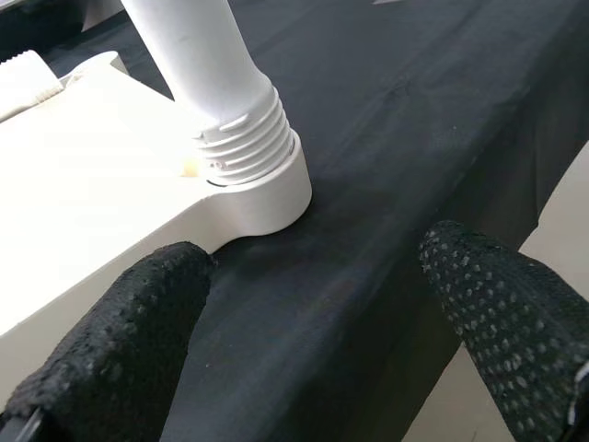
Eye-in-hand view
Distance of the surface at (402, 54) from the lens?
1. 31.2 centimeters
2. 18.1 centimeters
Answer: 1.
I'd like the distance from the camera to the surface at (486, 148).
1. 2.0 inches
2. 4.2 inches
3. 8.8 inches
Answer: 3.
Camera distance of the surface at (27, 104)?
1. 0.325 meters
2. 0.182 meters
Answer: 1.
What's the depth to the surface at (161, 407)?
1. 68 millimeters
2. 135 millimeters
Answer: 1.
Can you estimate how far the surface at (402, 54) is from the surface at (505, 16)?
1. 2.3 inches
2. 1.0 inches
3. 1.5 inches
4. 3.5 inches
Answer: 4.
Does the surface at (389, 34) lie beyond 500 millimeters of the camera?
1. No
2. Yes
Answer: 1.
